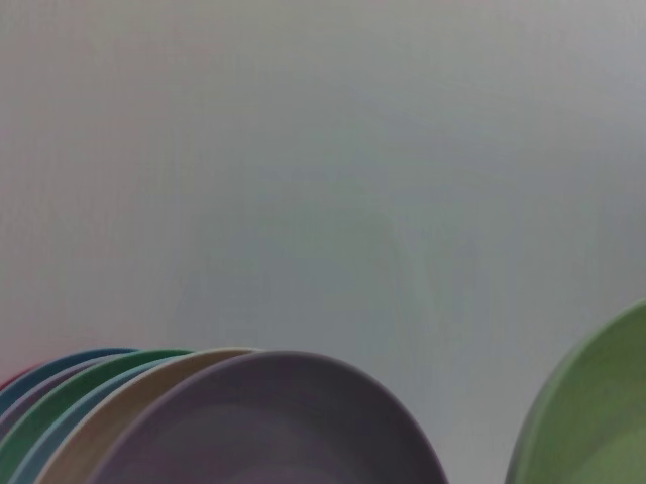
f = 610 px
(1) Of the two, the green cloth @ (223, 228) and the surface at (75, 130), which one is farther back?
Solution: not in frame
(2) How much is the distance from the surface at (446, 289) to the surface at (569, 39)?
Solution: 285 mm
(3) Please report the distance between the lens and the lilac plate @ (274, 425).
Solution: 269 mm
